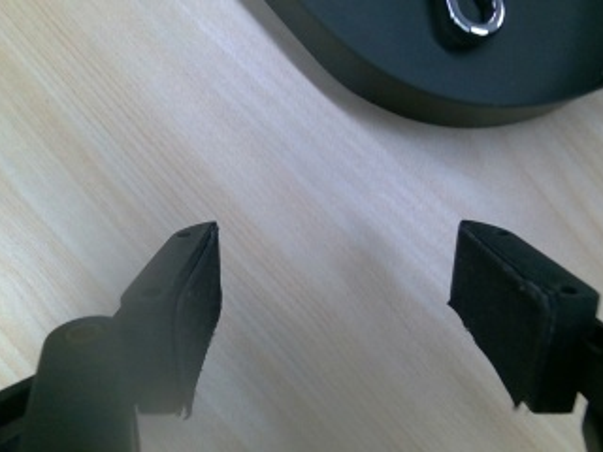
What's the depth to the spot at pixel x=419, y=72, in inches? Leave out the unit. 5.9
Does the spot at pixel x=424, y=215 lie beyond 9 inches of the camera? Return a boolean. false
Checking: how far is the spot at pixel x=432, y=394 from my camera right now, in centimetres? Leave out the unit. 15.1
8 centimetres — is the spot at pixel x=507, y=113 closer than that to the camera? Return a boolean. false
